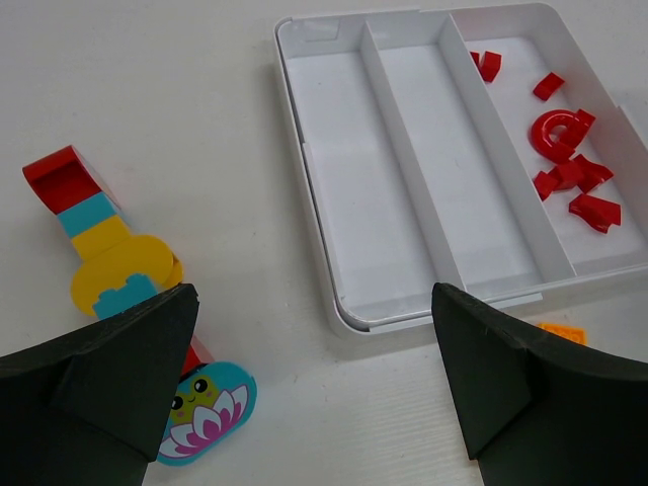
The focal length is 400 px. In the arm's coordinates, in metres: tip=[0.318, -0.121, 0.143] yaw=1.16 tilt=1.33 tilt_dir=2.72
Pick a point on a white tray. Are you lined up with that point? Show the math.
White tray: at (460, 230)
Spot straight below the gripper: (306, 354)
Error right in the image ≈ 0.116 m
Error up in the image ≈ 0.093 m
Image right, in the arm's axes = (cos(yaw), sin(yaw)) = (cos(1.16), sin(1.16)) = (0.399, 0.917)
Image up, in the arm's axes = (-sin(yaw), cos(yaw)) = (-0.917, 0.399)
Move = error right × image right + error up × image up = 0.116 × (0.399, 0.917) + 0.093 × (-0.917, 0.399) = (-0.039, 0.143) m
Target = tip + move = (0.318, -0.121) + (-0.039, 0.143) = (0.279, 0.022) m
Distance to move = √((-0.039)² + 0.143²) = 0.148 m
Lined up (within 0.02 m)? 0.148 ≥ 0.02, so no
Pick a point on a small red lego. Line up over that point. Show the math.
Small red lego: at (550, 85)
Spot straight below the gripper: (306, 354)
Error right in the image ≈ 0.219 m
Error up in the image ≈ 0.241 m
Image right, in the arm's axes = (cos(yaw), sin(yaw)) = (cos(1.16), sin(1.16)) = (0.399, 0.917)
Image up, in the arm's axes = (-sin(yaw), cos(yaw)) = (-0.917, 0.399)
Move = error right × image right + error up × image up = 0.219 × (0.399, 0.917) + 0.241 × (-0.917, 0.399) = (-0.134, 0.297) m
Target = tip + move = (0.318, -0.121) + (-0.134, 0.297) = (0.184, 0.176) m
Distance to move = √((-0.134)² + 0.297²) = 0.326 m
Lined up before moving (within 0.02 m)? 0.326 ≥ 0.02, so no
